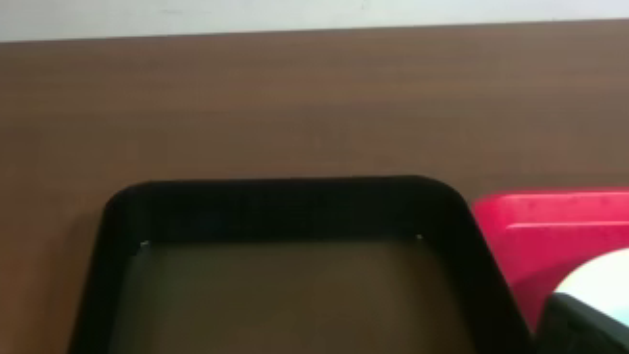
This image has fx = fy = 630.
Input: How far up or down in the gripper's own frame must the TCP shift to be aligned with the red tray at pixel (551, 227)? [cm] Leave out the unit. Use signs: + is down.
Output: +15
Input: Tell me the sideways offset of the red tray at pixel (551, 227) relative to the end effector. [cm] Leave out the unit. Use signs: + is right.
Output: +18
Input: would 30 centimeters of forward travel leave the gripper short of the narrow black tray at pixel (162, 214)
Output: no
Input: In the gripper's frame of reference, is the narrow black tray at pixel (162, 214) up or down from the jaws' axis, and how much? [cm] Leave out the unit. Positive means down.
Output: +14
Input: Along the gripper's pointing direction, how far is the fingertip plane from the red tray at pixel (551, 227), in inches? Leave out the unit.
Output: 9
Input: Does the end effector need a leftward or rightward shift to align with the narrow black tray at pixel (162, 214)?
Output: left
